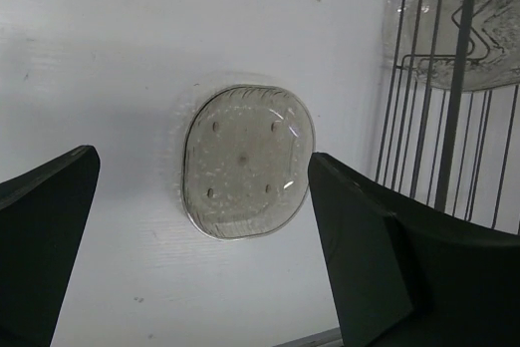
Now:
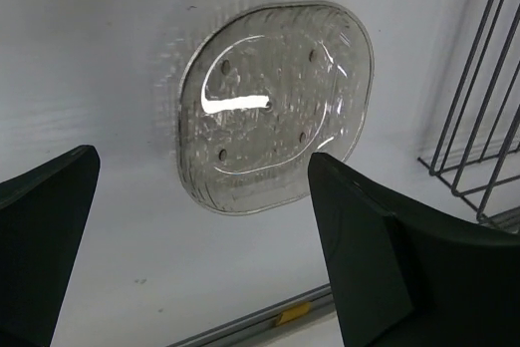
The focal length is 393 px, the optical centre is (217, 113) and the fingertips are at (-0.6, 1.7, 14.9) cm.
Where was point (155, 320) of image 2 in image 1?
[145, 344]
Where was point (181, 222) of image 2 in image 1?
[177, 247]
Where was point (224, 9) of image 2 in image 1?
[217, 87]
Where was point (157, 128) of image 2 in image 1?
[166, 167]
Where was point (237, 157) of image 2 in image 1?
[221, 196]
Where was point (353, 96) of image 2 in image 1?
[302, 162]
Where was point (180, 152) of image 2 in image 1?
[182, 184]
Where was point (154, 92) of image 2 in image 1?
[168, 137]
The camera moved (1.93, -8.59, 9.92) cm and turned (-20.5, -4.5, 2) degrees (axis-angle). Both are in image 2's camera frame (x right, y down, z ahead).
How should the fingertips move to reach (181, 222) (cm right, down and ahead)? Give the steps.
Match in image 1: (177, 247)
Lens distortion: small
With the camera's turn undone = (177, 247) rotated by (20.5, 4.5, -2) degrees = (212, 102)
Disparity in y = 102 - 222 = -120 px
Pixels from centre = 102 - 113 = -11 px
Depth = (focal length * move down - pixels from centre * move ahead) / disparity = (393 * (-8.59) - (-11) * 9.92) / (-120) = (-3375.87 - (-109.12)) / (-120) = -3266.75 / (-120) = 27.2 cm
Right of the camera = (x - centre x) * depth / focal length = (181 - 217) * 27.2 / 393 = -2.5 cm
Down from the camera = (y - centre y) * depth / focal length = (222 - 113) * 27.2 / 393 = 7.5 cm
From the fingertips = (right, down, depth) - fingertips = (-2.5, 7.5, 27.2) - (-0.6, 1.7, 14.9) = (-1.9, 5.8, 12.3) cm
Between the fingers? no
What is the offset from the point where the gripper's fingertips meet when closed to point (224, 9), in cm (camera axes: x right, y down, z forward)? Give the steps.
Match in image 1: (217, 87)
Lens distortion: small
With the camera's turn undone = (217, 87) rotated by (20.5, 4.5, -2) degrees = (246, -65)
Disparity in y = -65 - 9 = -74 px
Pixels from centre = -65 - 113 = -178 px
Depth = (focal length * move down - pixels from centre * move ahead) / disparity = (393 * (-8.59) - (-178) * 9.92) / (-74) = (-3375.87 - (-1765.76)) / (-74) = -1610.11 / (-74) = 21.8 cm
Right of the camera = (x - centre x) * depth / focal length = (224 - 217) * 21.8 / 393 = 0.4 cm
Down from the camera = (y - centre y) * depth / focal length = (9 - 113) * 21.8 / 393 = -5.8 cm
From the fingertips = (right, down, depth) - fingertips = (0.4, -5.8, 21.8) - (-0.6, 1.7, 14.9) = (1.0, -7.5, 6.9) cm
Between the fingers? no
